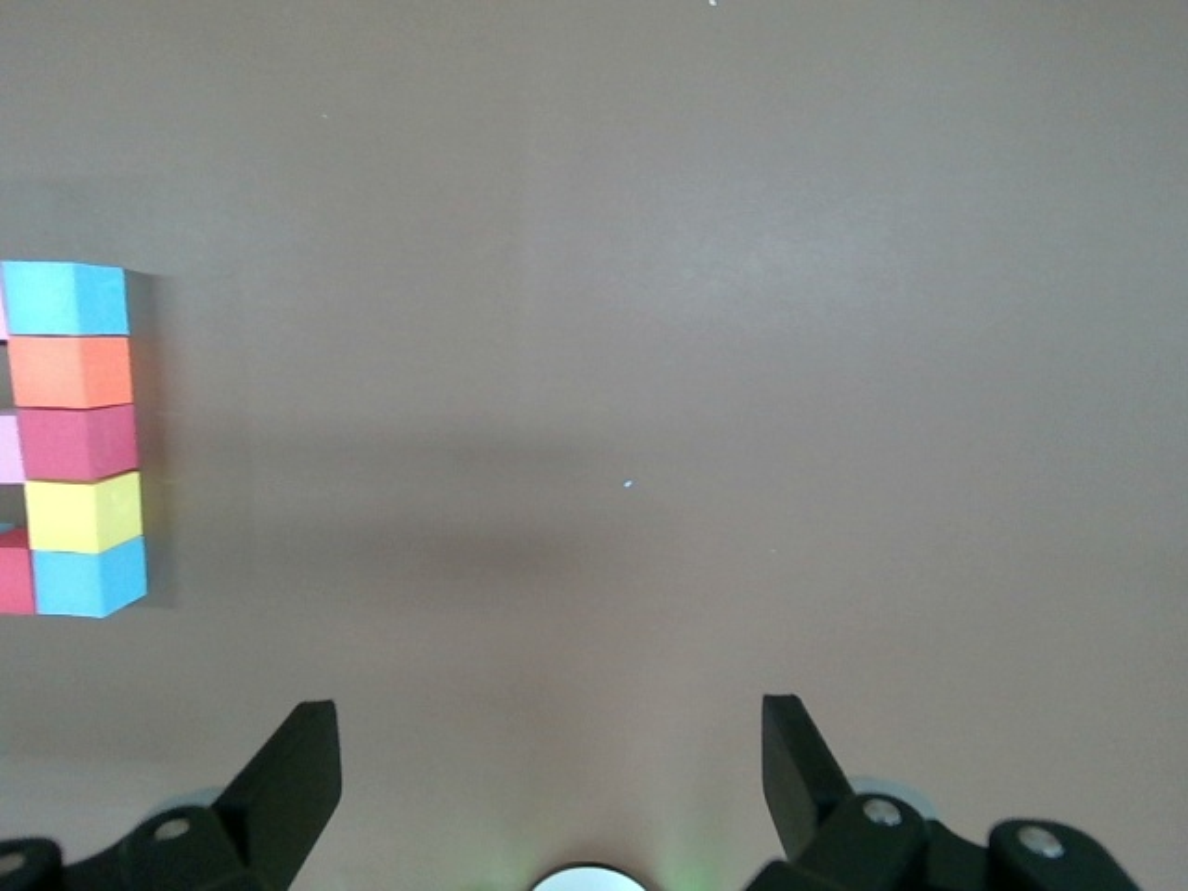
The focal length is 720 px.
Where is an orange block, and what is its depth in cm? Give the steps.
Pixel: (60, 372)
Edge pixels: (70, 336), (70, 407)
Size in the image = 407 - 336 = 71 px
Real size ≈ 5.9 cm
Depth = focal length × real size / size in the image = 720 × 5.9 / 71 = 59.8 cm
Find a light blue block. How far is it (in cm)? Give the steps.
Pixel: (51, 297)
Edge pixels: (65, 262), (65, 335)
Size in the image = 335 - 262 = 73 px
Real size ≈ 5.9 cm
Depth = focal length × real size / size in the image = 720 × 5.9 / 73 = 58.2 cm
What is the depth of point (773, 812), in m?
0.16
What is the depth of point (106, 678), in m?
0.71
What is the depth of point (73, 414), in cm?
60.3
